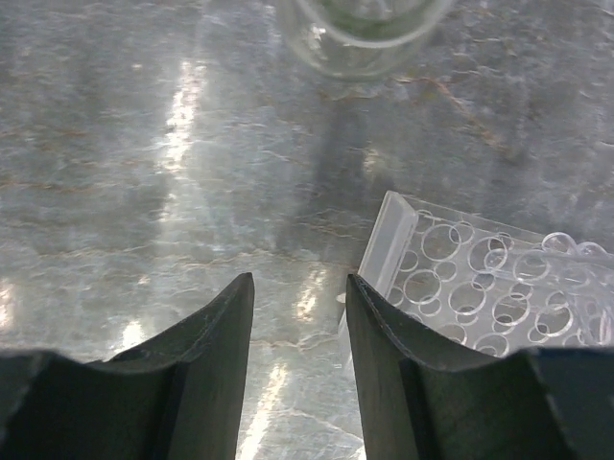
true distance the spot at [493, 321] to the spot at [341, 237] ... 8.9 cm
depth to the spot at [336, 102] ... 15.3 cm
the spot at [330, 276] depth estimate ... 17.9 cm
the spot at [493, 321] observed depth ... 18.5 cm
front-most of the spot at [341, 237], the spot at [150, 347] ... the spot at [150, 347]
